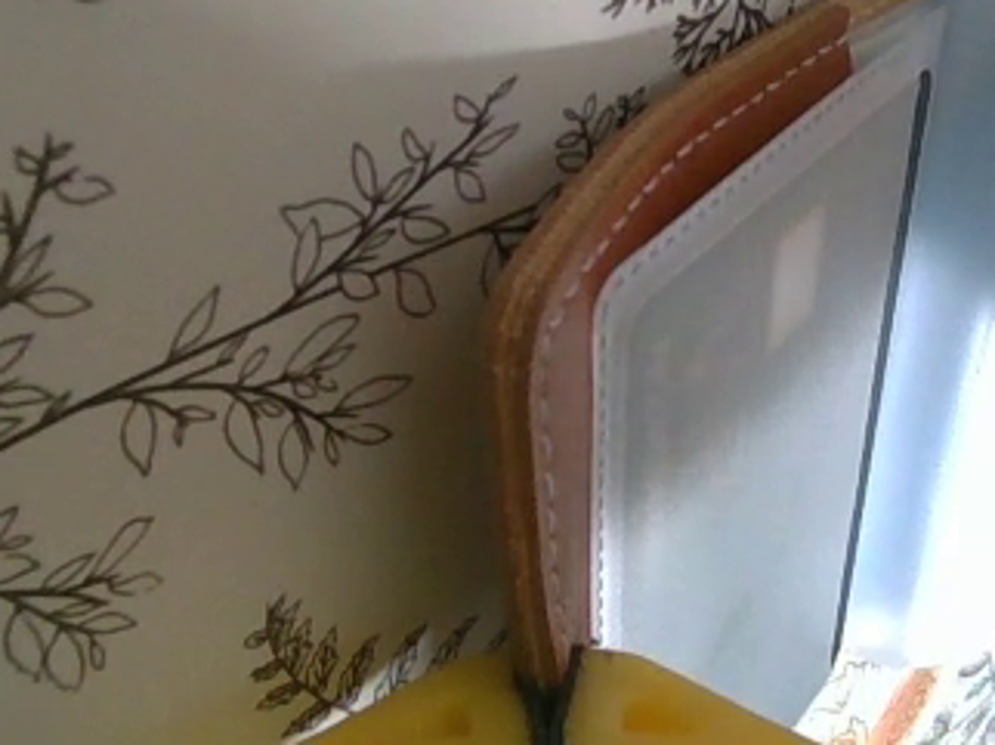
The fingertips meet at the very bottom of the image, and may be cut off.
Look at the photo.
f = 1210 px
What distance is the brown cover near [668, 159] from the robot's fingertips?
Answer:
0.044 metres.
